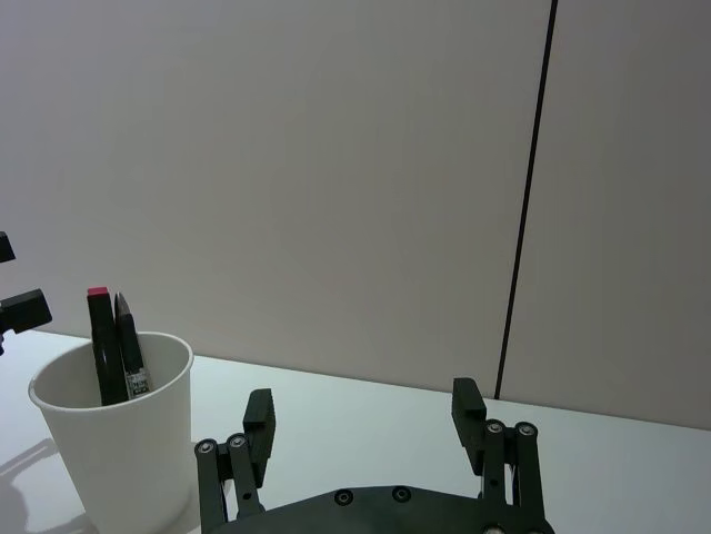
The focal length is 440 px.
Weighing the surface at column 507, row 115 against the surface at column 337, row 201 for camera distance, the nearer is the surface at column 507, row 115.
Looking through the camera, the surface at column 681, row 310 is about 0.35 metres away.
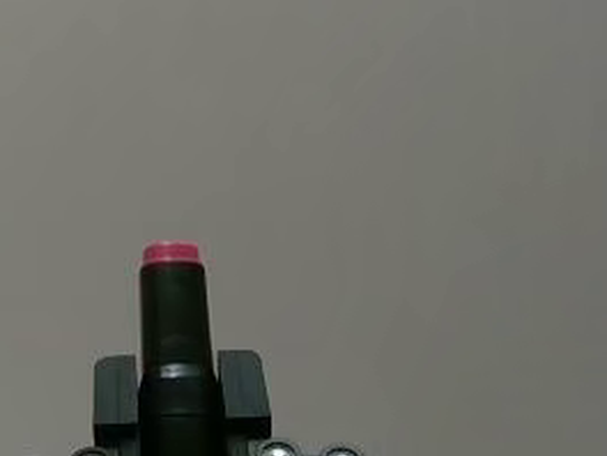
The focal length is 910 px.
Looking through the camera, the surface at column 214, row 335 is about 0.39 metres away.
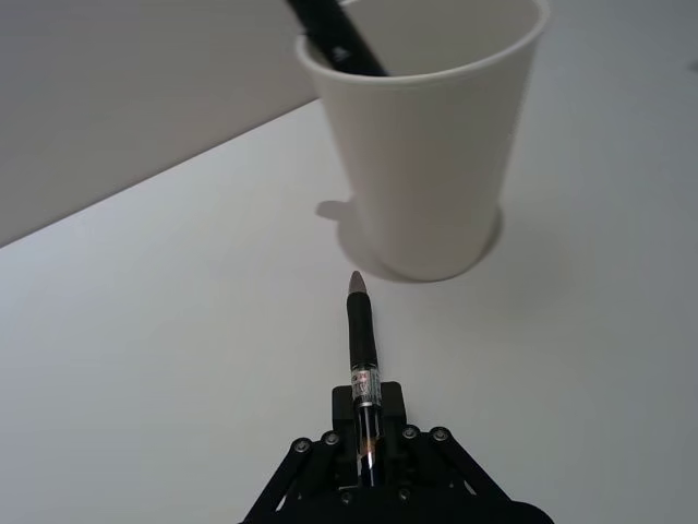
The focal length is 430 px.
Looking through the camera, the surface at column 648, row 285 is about 0.19 metres away.
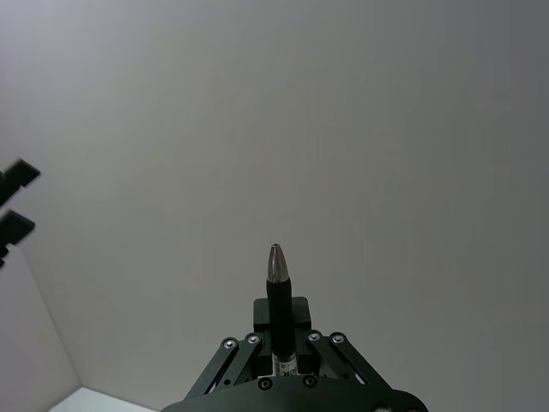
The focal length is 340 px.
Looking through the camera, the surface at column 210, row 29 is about 0.31 metres away.
